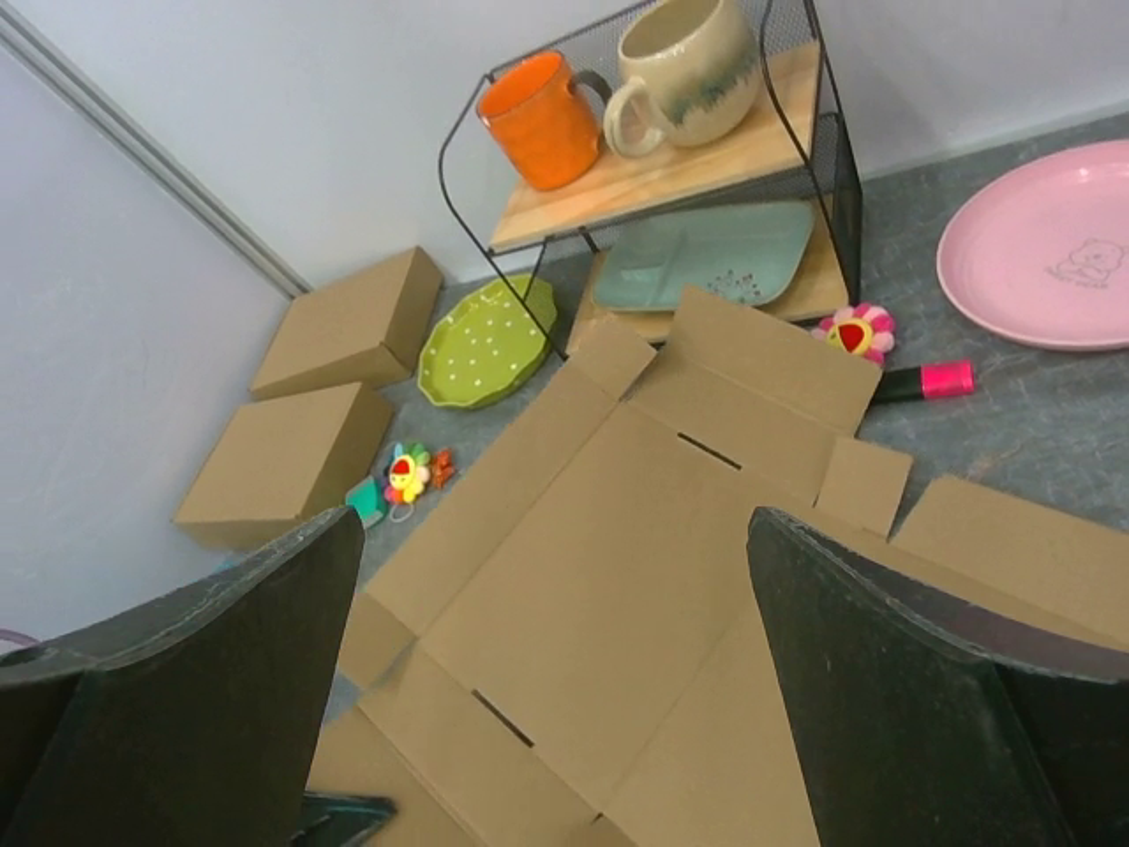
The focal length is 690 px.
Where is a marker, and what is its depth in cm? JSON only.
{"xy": [930, 380], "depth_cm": 50.0}
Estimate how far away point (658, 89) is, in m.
0.492
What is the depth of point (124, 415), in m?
0.854
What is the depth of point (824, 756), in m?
0.107
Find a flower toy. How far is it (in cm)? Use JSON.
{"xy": [859, 330], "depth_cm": 55.1}
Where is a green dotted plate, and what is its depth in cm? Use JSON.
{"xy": [484, 348], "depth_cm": 82.1}
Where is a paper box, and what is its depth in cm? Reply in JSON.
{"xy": [358, 330], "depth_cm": 89.8}
